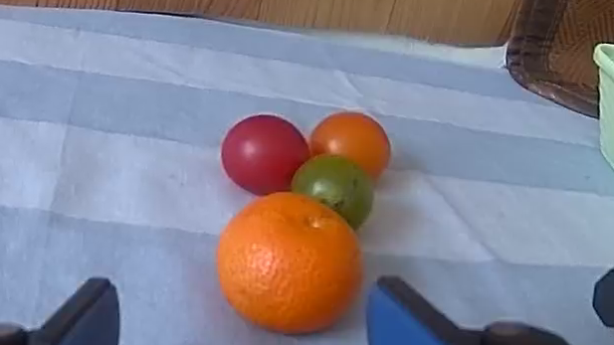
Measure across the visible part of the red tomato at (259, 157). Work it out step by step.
True span ≈ 2.8 cm
Opposite edges: (241, 186), (285, 119)
Span in pixels = √((285 - 241)² + (186 - 119)²) = 80 px
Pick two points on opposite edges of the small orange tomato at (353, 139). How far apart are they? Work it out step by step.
True span ≈ 3.1 cm
Opposite edges: (317, 125), (391, 155)
Span in pixels = √((391 - 317)² + (155 - 125)²) = 80 px
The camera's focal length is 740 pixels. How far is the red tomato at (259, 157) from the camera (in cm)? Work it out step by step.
Depth = focal length · true span / span in pixels = 740 · 2.8 / 80 = 25.9 cm
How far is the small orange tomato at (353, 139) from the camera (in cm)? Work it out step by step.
Depth = focal length · true span / span in pixels = 740 · 3.1 / 80 = 28.7 cm
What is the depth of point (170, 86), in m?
0.343
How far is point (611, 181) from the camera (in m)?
0.347
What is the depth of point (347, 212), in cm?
23.7
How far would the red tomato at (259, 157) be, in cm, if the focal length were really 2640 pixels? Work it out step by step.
Depth = focal length · true span / span in pixels = 2640 · 2.8 / 80 = 92.4 cm
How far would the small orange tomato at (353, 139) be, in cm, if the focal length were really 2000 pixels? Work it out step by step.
Depth = focal length · true span / span in pixels = 2000 · 3.1 / 80 = 77.5 cm
